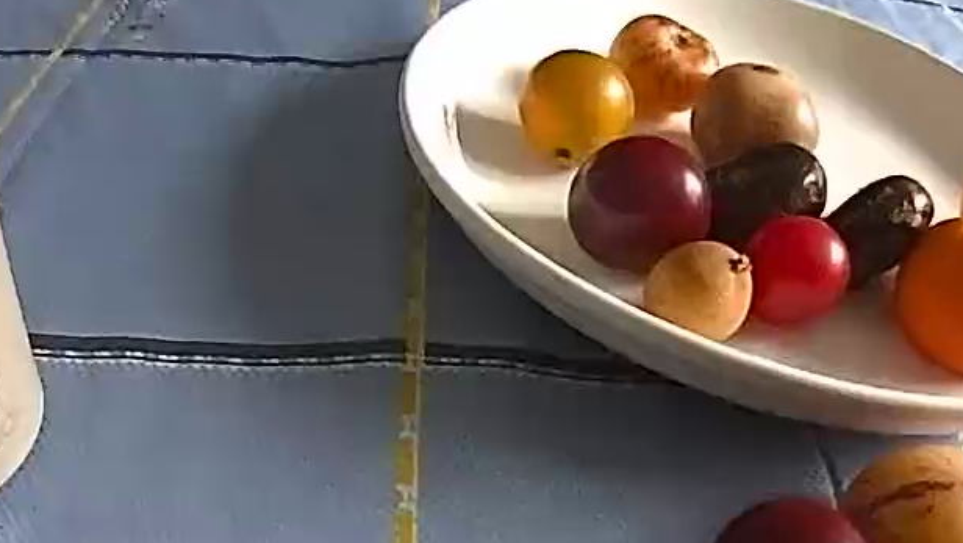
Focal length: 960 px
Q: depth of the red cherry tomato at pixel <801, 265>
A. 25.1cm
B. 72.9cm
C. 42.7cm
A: A. 25.1cm
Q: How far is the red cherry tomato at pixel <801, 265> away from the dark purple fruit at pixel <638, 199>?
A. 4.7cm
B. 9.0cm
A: A. 4.7cm
